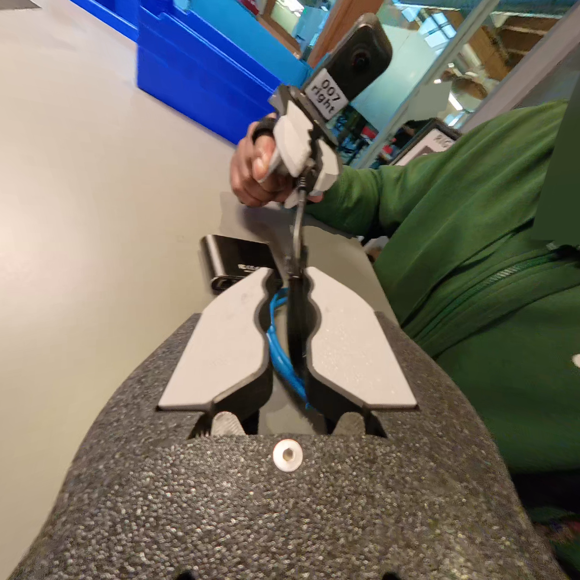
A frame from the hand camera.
[request] distance camera the grey table at column 94, row 188
[reply] Its depth is about 216 mm.
[request] How far is the black switch at column 238, row 257 from me, looking through this camera?
[reply] It's roughly 229 mm from the lens.
[request] Which is further off, point column 550, row 92 or point column 486, row 20?
[reply] Looks like point column 486, row 20.
[request] What's the as-the-crow-flies distance from the black switch at column 238, row 257 to the grey table at column 94, row 188?
[reply] approx 139 mm
